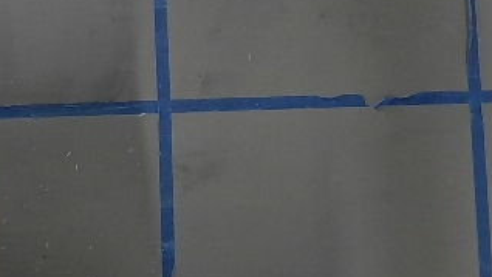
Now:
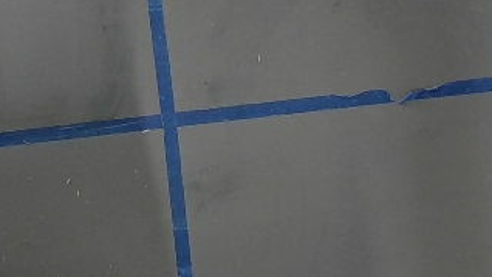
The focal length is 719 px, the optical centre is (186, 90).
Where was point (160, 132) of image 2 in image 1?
[155, 116]
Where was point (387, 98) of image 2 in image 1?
[363, 102]
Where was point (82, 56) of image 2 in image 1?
[91, 43]
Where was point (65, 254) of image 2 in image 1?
[60, 221]
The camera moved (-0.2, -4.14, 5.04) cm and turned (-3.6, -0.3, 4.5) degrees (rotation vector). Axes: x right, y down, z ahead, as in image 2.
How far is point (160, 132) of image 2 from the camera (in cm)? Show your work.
Match in image 1: (155, 116)
Lens distortion: small
Corrected for the turn = (155, 116) rotated by (3.6, 0.3, -4.5) degrees = (159, 73)
Parallax in y = 73 − 132 = -59 px
Pixels from centre = 73 − 90 = -17 px
Depth = (focal length × move down − pixels from centre × move ahead) / parallax = (719 × (-4.14) − (-17) × 5.04) / (-59) = (-2976.66 − (-85.68)) / (-59) = -2890.98 / (-59) = 49.0 cm
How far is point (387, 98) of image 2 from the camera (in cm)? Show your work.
Match in image 1: (363, 102)
Lens distortion: small
Corrected for the turn = (363, 102) rotated by (3.6, 0.3, -4.5) degrees = (366, 43)
Parallax in y = 43 − 98 = -55 px
Pixels from centre = 43 − 90 = -47 px
Depth = (focal length × move down − pixels from centre × move ahead) / parallax = (719 × (-4.14) − (-47) × 5.04) / (-55) = (-2976.66 − (-236.88)) / (-55) = -2739.78 / (-55) = 49.8 cm
